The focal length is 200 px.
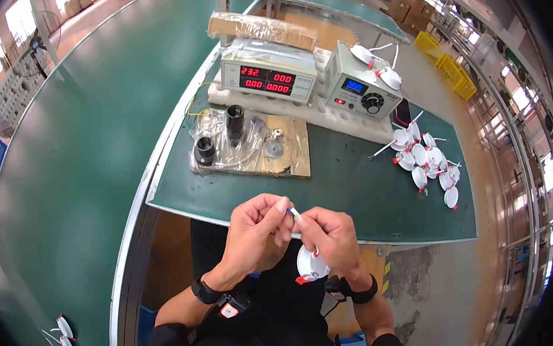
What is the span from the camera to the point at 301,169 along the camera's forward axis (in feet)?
1.501

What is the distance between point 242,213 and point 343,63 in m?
0.424

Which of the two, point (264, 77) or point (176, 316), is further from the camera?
point (264, 77)

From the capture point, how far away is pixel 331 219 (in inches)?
10.60

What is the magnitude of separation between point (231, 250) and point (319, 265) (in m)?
0.145

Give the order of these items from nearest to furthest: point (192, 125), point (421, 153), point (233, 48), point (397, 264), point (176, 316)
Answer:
point (176, 316) < point (233, 48) < point (192, 125) < point (421, 153) < point (397, 264)

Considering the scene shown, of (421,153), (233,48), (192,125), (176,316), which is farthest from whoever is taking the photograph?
(421,153)

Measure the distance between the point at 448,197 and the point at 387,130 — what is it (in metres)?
0.339

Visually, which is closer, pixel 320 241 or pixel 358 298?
pixel 320 241

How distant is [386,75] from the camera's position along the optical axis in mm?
415

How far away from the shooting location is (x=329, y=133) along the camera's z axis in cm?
53.4

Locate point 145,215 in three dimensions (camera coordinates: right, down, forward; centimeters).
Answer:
(-32.3, 11.0, 41.2)

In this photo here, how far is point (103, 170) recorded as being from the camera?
131.9 centimetres

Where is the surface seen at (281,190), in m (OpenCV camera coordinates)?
(0.011, 0.038, 0.444)

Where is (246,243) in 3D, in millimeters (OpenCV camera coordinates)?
(-39, 93, 249)

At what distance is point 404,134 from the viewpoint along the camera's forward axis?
1.700 ft

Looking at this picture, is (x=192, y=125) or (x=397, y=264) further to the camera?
(x=397, y=264)

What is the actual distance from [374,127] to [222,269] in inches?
21.32

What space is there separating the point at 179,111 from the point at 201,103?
2.59 inches

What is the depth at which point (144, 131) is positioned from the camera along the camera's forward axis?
1.611 metres

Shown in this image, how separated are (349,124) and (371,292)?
421mm

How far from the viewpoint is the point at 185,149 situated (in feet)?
1.454

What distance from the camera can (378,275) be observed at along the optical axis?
1121 mm
